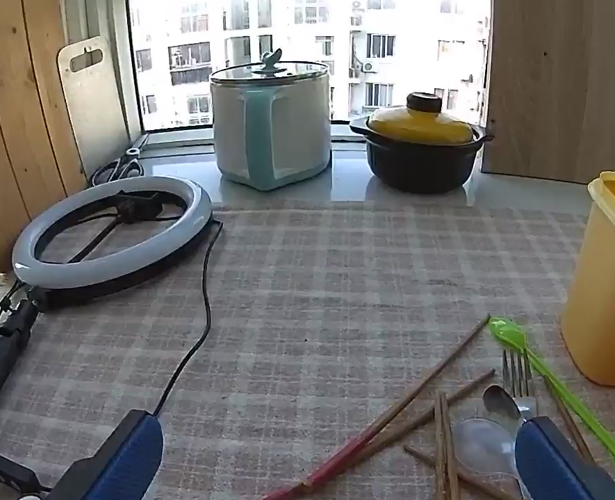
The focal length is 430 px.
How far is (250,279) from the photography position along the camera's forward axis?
0.405 meters

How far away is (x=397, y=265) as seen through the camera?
0.418 metres

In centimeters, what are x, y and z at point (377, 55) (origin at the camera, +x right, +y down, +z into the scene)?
(11.7, -34.2, 68.8)

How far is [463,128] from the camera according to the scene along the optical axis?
1.775 feet

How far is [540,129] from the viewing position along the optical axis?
590mm

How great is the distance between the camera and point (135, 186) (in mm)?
553

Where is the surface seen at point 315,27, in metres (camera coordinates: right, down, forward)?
(0.009, -0.385, 0.670)

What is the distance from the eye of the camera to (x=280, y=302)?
0.375 metres

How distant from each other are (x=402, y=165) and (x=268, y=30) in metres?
0.362

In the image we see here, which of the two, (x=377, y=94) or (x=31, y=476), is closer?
(x=31, y=476)

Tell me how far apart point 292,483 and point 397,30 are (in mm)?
696

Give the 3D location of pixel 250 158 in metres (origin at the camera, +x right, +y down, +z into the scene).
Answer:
(-0.070, -0.112, 0.512)

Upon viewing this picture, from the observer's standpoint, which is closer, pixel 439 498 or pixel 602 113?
pixel 439 498

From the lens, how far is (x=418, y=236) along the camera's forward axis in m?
0.463

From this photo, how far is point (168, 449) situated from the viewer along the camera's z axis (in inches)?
9.88

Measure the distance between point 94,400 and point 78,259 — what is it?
0.197 metres

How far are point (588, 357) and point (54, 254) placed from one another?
1.862ft

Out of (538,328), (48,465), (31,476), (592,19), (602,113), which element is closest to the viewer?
(31,476)

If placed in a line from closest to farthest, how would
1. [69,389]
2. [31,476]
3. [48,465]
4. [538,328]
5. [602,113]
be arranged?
1. [31,476]
2. [48,465]
3. [69,389]
4. [538,328]
5. [602,113]

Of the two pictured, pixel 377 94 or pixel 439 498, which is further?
pixel 377 94

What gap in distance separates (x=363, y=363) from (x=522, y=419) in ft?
0.414

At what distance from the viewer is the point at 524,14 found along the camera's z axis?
1.692ft

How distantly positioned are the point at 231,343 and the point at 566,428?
266mm
